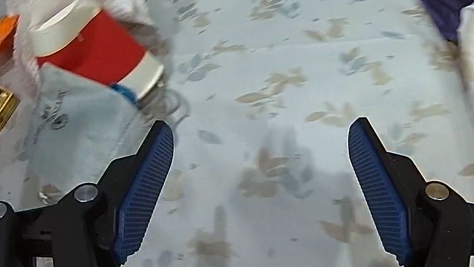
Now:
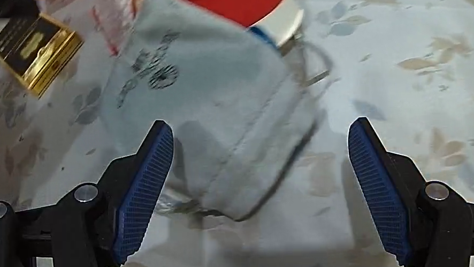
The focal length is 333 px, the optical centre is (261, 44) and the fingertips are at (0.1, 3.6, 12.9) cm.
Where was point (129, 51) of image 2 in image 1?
[39, 106]
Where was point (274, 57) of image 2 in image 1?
[127, 104]
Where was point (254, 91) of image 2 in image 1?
[114, 127]
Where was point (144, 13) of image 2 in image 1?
[42, 81]
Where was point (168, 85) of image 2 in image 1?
[62, 127]
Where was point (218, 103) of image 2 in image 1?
[90, 136]
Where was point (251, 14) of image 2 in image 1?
[114, 75]
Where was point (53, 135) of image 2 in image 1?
[1, 170]
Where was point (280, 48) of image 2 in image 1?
[141, 96]
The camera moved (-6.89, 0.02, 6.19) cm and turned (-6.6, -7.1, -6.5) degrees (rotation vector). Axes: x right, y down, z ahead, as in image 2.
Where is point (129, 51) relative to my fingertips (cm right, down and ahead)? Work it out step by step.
In image 1: (39, 106)
Lens distortion: too large to triangulate
Estimated depth: about 14.6 cm
Right of the camera: about -6.1 cm
Down from the camera: about 0.3 cm
From the fingertips = (right, down, depth) - fingertips = (-6.1, 0.3, 14.6) - (0.1, 3.6, 12.9) = (-6.2, -3.3, 1.7) cm
Would the fingertips close on that exact spot? no
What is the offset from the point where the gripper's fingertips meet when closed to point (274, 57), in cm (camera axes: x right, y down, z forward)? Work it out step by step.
In image 1: (127, 104)
Lens distortion: too large to triangulate
Estimated depth: about 14.6 cm
Right of the camera = (x - centre x) * depth / focal length = (274 - 261) * 14.6 / 333 = 0.6 cm
Down from the camera = (y - centre y) * depth / focal length = (57 - 44) * 14.6 / 333 = 0.6 cm
From the fingertips = (right, down, depth) - fingertips = (0.6, 0.6, 14.6) - (0.1, 3.6, 12.9) = (0.5, -3.0, 1.7) cm
Would the fingertips close on that exact spot? no
